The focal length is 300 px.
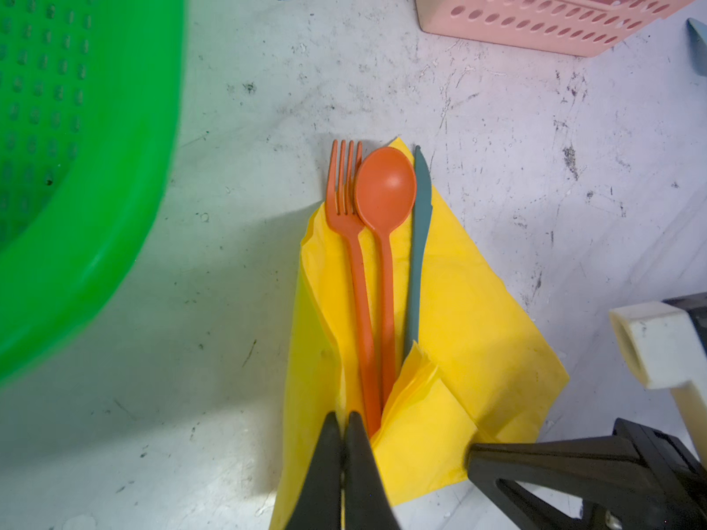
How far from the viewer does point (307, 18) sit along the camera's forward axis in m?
0.177

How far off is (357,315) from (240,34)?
15.8 cm

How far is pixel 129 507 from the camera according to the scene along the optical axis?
0.411 feet

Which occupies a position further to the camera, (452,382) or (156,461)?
(452,382)

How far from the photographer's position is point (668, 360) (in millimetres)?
129

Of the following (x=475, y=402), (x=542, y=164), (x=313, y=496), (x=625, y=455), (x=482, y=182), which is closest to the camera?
(x=313, y=496)

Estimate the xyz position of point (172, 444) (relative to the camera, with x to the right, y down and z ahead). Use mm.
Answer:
(-82, 75, 133)

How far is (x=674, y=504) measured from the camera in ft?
0.417

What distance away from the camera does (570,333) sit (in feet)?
0.761

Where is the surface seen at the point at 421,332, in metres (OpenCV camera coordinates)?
(0.041, 0.039, 0.184)

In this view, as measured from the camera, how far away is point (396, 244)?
18.1cm

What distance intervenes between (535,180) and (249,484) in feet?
0.873

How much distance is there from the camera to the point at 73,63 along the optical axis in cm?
13.0

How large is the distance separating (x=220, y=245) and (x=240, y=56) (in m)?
0.099

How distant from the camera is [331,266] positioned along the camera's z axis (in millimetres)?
166

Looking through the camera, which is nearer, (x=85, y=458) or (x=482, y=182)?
(x=85, y=458)

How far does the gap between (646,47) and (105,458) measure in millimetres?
536

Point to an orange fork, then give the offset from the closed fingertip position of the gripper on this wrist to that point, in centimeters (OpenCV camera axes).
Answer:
(353,257), offset (0.3, -5.4, 7.1)

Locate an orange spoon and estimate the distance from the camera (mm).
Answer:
[384, 188], 173 mm
